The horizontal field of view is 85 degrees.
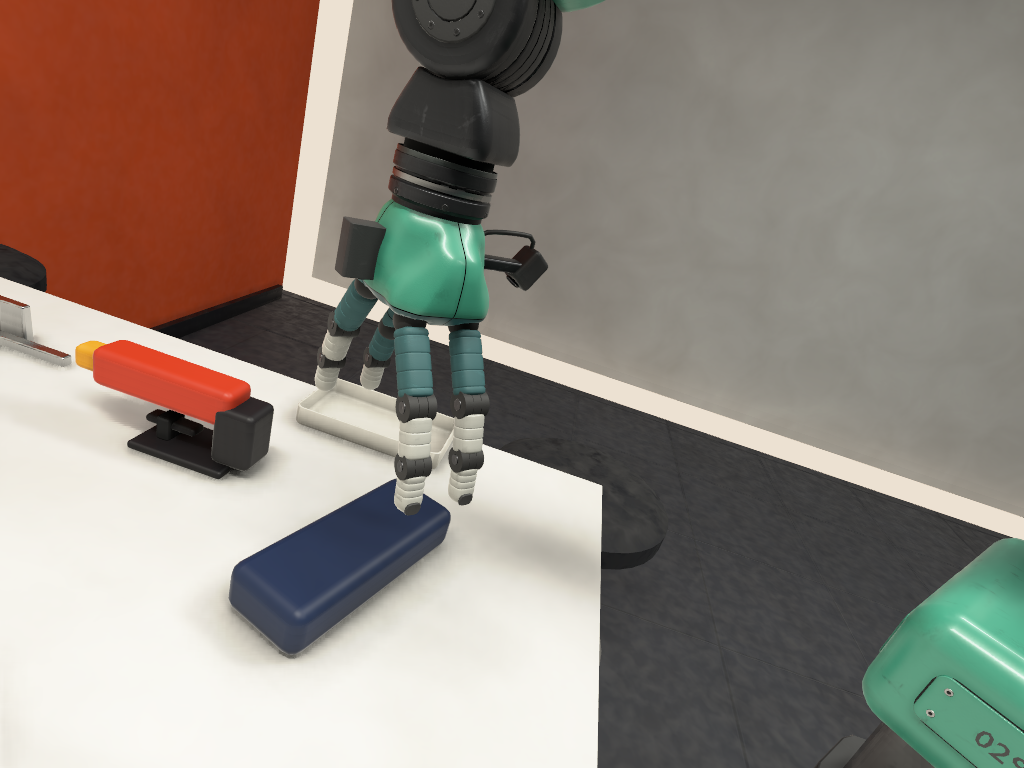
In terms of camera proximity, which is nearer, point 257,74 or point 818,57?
point 257,74

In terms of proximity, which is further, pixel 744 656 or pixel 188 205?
pixel 188 205

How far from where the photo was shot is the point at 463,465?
334mm

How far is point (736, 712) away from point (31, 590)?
1.66 metres

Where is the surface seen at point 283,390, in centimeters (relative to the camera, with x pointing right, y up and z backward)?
(-33.0, -0.9, -80.2)

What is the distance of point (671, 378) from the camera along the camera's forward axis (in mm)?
3652

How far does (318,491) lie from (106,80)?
192.6 centimetres

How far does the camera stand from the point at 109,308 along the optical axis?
6.895ft

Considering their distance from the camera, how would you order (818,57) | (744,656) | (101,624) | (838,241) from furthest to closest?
(838,241) > (818,57) > (744,656) > (101,624)

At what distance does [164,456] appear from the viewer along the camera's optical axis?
59.6 cm

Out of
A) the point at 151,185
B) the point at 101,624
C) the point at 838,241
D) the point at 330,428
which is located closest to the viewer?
the point at 101,624

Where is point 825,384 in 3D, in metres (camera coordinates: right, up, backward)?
(1.981, -0.003, -3.507)

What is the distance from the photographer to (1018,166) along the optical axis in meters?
2.94

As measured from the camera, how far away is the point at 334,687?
430 mm

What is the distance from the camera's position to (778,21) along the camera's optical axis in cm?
288.6

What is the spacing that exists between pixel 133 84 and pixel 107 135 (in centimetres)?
20.1

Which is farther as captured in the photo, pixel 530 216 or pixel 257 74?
pixel 530 216

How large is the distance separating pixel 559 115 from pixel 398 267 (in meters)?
3.27

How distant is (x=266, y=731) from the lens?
387 millimetres

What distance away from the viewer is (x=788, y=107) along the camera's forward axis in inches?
118.63

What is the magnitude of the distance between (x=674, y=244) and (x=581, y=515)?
2.95m

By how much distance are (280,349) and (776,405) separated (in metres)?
3.00

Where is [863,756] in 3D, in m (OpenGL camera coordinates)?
(0.322, -0.342, -0.509)
